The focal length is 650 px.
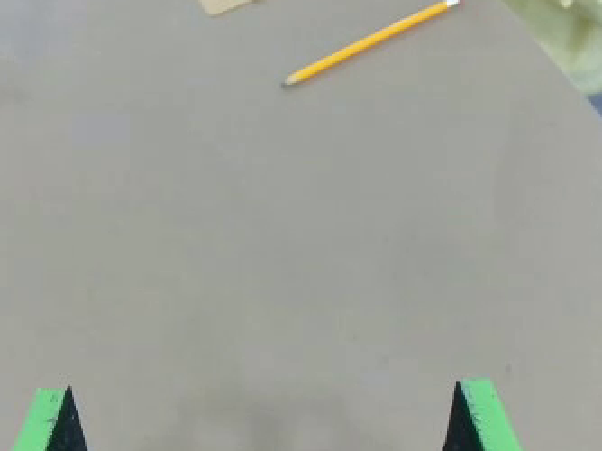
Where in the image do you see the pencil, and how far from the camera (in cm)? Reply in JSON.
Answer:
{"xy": [368, 42], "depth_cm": 51.9}

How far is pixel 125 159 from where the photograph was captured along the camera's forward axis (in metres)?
0.47

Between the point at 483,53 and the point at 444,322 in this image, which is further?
the point at 483,53

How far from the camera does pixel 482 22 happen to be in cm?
53.9

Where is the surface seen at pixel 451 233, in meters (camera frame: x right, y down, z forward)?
(0.110, 0.006, 0.470)

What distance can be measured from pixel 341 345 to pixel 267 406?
0.07m

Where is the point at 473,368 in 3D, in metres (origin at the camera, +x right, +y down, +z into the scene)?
(0.120, 0.099, 0.436)

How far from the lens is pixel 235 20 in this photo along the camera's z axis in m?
0.52

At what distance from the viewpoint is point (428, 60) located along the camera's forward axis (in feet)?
1.71

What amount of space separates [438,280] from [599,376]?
5.58 inches

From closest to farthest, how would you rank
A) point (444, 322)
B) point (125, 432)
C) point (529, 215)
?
point (125, 432) → point (444, 322) → point (529, 215)

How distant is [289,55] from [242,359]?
0.800ft

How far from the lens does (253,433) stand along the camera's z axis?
16.26 inches

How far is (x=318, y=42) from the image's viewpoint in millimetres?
521

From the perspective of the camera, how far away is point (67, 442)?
122 mm

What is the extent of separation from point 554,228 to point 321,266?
0.18m

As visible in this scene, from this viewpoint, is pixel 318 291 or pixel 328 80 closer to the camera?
pixel 318 291

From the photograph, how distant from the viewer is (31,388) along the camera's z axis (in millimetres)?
413
